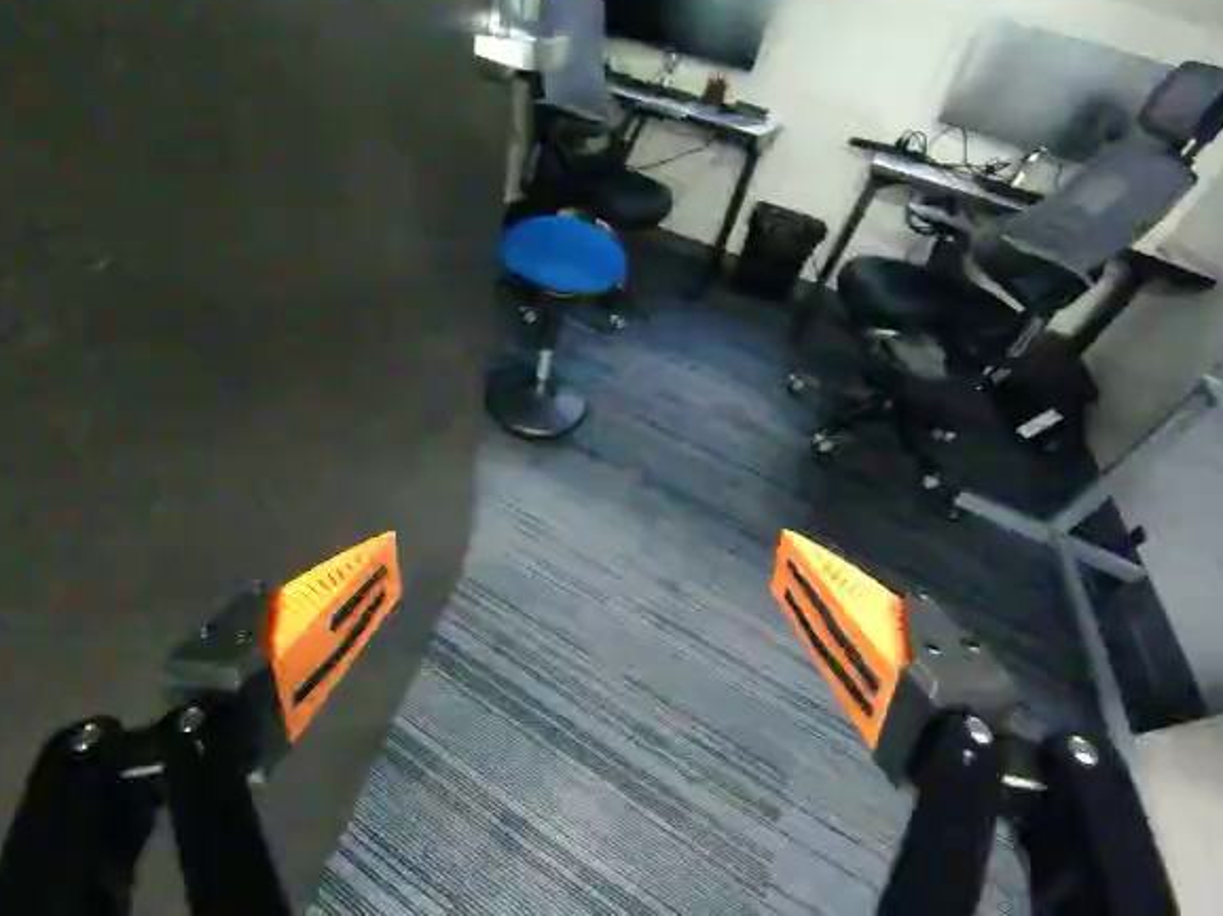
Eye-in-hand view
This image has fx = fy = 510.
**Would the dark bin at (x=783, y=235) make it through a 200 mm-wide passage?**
no

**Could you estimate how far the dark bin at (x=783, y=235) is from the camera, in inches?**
Its depth is about 96.9 in.

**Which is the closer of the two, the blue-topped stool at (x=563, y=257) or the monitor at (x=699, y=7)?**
It's the blue-topped stool.

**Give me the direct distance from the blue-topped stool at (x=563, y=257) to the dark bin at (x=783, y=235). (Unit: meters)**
It's about 1.696 m.

